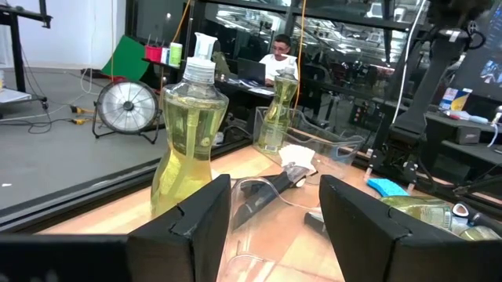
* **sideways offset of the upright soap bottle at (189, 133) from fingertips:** 0.07 meters to the left
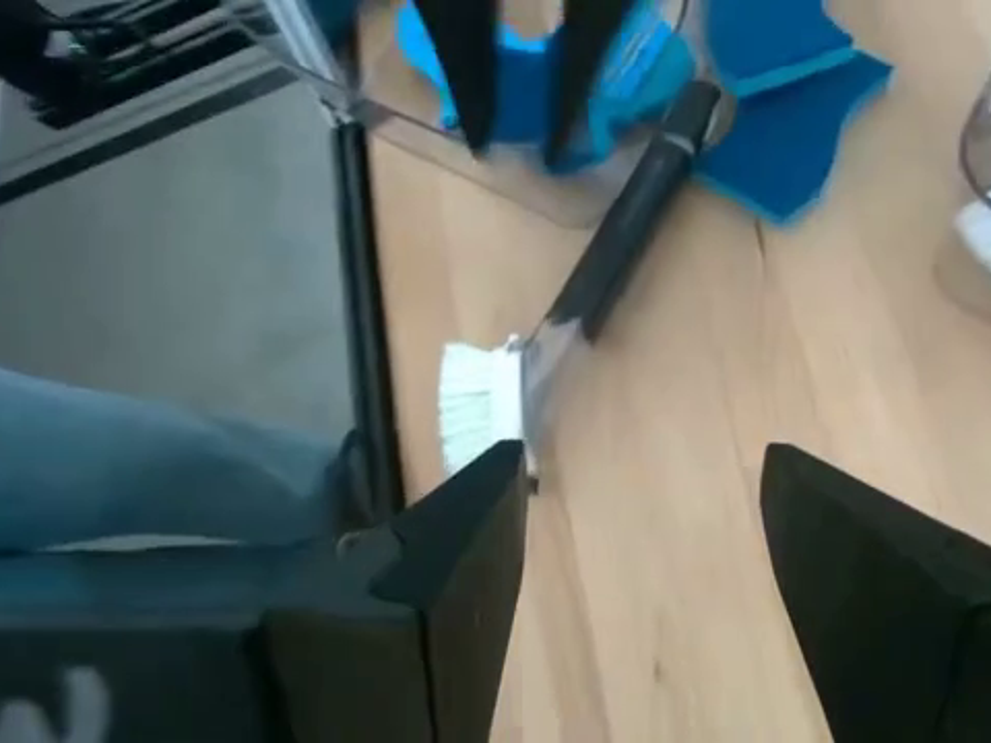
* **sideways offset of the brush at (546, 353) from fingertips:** 0.03 meters to the left
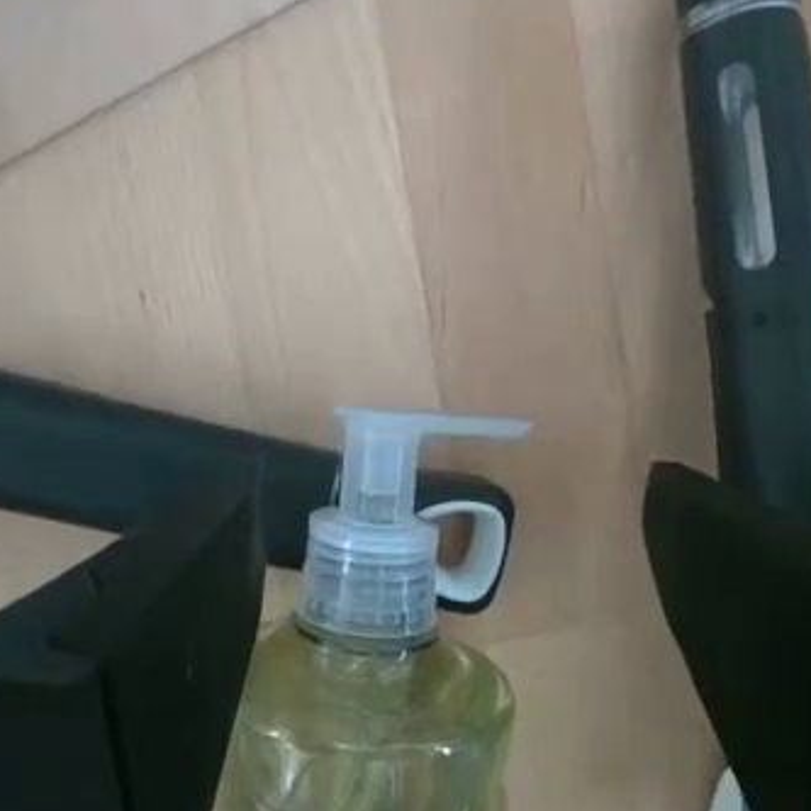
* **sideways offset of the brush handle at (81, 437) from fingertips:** 0.07 meters to the left
